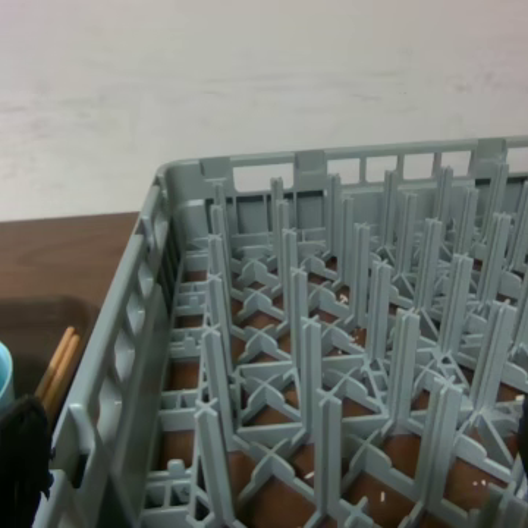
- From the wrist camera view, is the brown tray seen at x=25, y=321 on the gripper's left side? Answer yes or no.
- yes
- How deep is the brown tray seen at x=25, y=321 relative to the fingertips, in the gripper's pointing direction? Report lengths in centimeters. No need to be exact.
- 28 centimeters
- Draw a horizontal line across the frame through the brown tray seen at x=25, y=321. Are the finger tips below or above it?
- below
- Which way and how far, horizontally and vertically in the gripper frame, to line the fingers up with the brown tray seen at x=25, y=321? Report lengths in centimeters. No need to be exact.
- left: 22 centimeters and down: 15 centimeters
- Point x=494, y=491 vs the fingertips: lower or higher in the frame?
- lower
